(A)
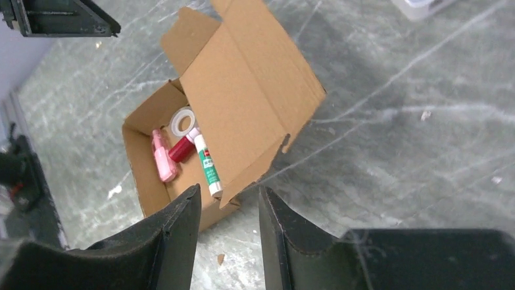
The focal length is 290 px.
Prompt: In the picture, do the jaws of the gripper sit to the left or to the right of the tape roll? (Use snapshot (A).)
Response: Right

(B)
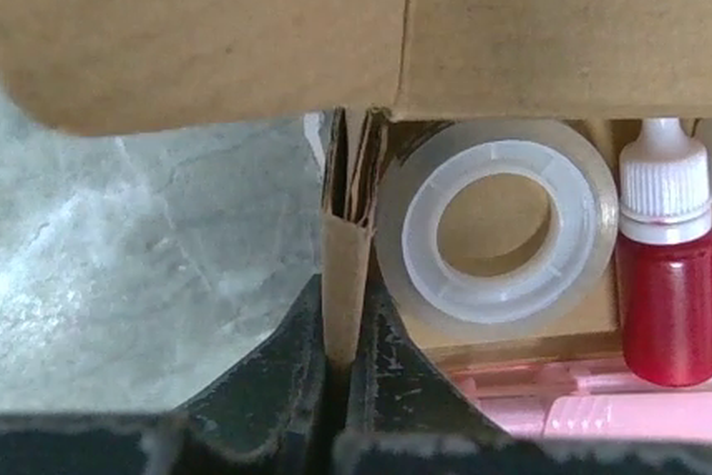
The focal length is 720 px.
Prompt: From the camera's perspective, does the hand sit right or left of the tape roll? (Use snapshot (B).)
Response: Left

